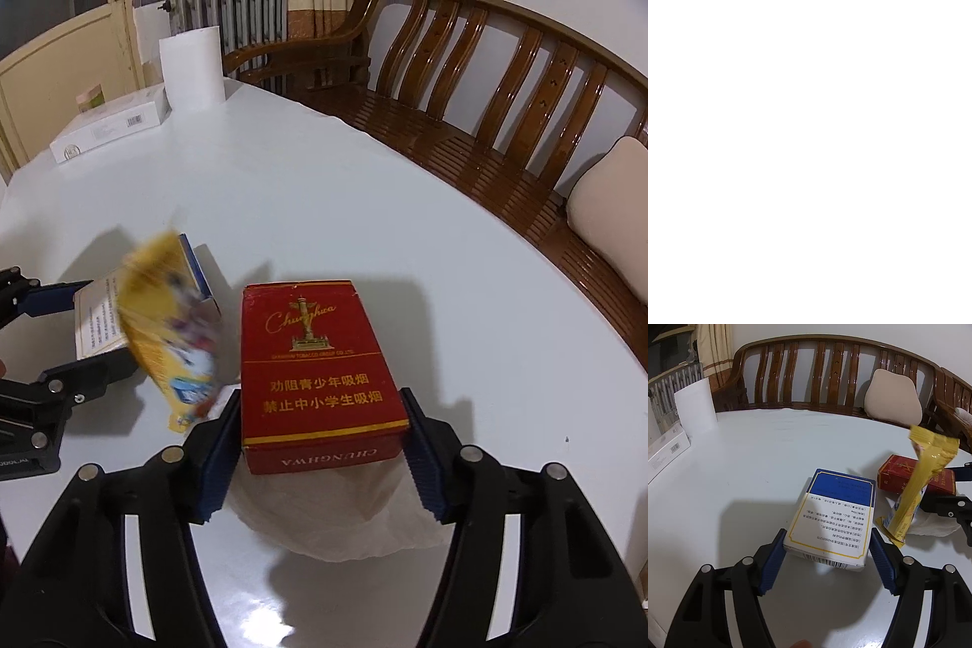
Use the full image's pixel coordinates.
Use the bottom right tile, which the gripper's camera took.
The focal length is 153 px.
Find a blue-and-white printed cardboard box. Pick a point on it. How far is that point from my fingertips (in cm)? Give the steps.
Where the fingertips would meet: at (827, 531), depth ≈ 13.1 cm
Blue-and-white printed cardboard box: at (837, 513), depth ≈ 11.7 cm
Ahead = object depth − fingertip depth = 11.7 − 13.1 = -1.4 cm
Right of the fingertips ≈ 0.7 cm
Down from the fingertips ≈ -1.8 cm
Straight-line distance = √(ahead² + right² + down²) = √((-1.4)² + 0.7² + (-1.8)²) = 2.4 cm
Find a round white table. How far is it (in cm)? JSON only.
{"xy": [755, 473], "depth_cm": 17.9}
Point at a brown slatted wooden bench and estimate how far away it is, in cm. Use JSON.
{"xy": [830, 374], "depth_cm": 84.3}
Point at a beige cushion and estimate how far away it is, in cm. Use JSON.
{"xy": [894, 396], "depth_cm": 77.5}
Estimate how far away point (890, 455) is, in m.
0.23
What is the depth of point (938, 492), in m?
0.12
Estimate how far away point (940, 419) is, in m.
0.77
